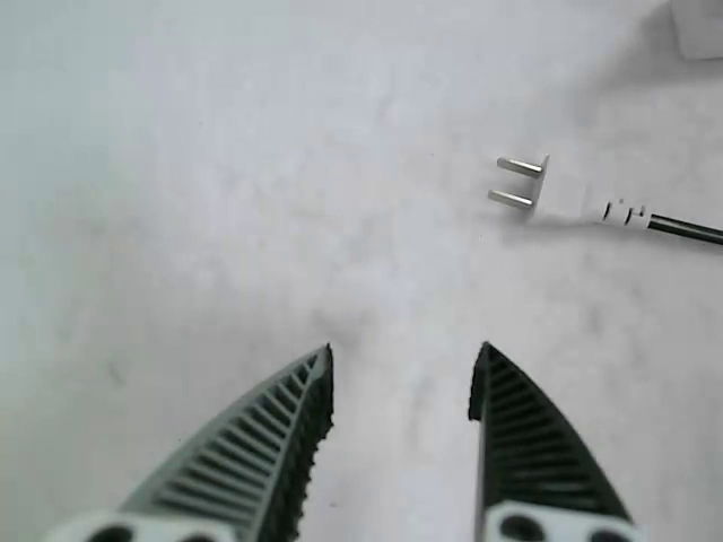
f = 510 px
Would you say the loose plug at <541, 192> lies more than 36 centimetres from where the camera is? No
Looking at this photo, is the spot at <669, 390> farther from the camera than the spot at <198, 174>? No
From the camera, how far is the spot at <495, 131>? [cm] 19.1
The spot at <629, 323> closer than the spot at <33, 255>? Yes
